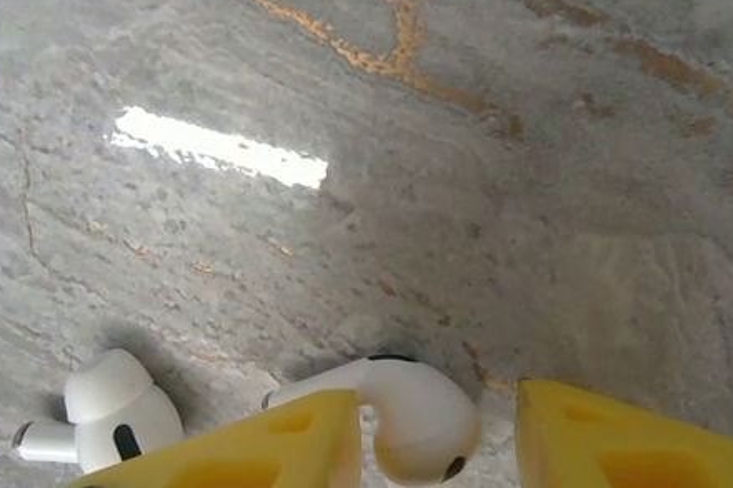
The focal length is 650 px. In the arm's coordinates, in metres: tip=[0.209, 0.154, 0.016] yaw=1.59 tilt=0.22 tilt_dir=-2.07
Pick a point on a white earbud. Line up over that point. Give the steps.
White earbud: pixel (425, 442)
Going straight down, the gripper lands at: (438, 414)
Gap right in the picture ≈ 0.000 m
Gap up in the picture ≈ 0.001 m
Picture right, in the arm's axes = (cos(yaw), sin(yaw)) = (cos(1.59), sin(1.59)) = (-0.019, 1.000)
Picture up, in the arm's axes = (-sin(yaw), cos(yaw)) = (-1.000, -0.019)
Move = gap right * picture right + gap up * picture up = 0.000 * (-0.019, 1.000) + 0.001 * (-1.000, -0.019) = (-0.001, 0.000) m
Target = tip + move = (0.209, 0.154) + (-0.001, 0.000) = (0.208, 0.154) m
Distance to move = sqrt((-0.001)^2 + 0.000^2) = 0.001 m
Lined up already (within 0.02 m)? 0.001 < 0.02, so yes
